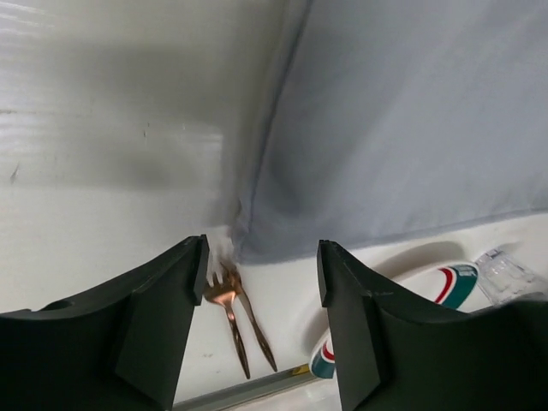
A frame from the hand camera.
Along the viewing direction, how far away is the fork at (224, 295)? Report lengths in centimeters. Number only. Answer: 22.2
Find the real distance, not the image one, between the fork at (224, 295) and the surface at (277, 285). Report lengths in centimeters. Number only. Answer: 4.5
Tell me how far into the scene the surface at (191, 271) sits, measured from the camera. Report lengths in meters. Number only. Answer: 0.133
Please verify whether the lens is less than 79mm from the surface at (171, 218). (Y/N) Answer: N.
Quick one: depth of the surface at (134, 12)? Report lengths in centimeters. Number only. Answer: 10.7
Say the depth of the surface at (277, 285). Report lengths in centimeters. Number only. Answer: 25.1
